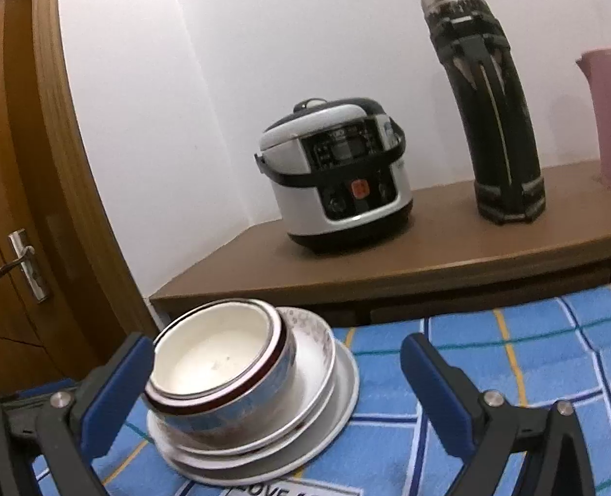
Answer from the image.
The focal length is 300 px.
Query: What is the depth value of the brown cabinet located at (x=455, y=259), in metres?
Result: About 0.297 metres
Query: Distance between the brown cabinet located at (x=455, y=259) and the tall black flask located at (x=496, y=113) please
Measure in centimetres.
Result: About 17.9 centimetres
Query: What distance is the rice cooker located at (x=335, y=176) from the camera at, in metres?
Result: About 0.368 metres
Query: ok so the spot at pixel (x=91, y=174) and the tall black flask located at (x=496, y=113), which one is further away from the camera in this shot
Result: The spot at pixel (x=91, y=174)
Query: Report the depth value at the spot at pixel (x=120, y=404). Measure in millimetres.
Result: About 73 millimetres
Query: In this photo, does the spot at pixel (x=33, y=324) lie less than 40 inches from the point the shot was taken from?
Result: Yes
